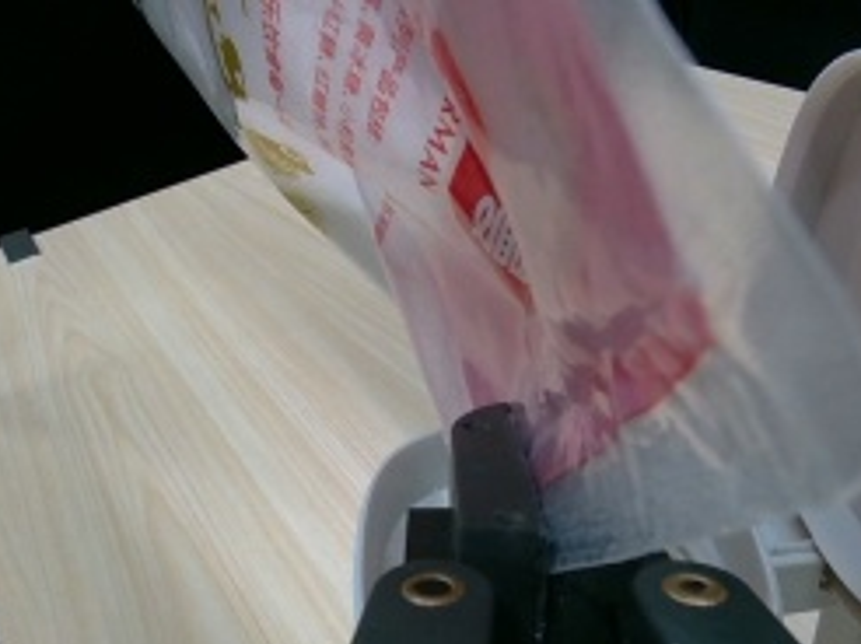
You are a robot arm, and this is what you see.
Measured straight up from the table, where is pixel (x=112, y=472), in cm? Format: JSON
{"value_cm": 0}

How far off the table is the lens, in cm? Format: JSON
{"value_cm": 22}

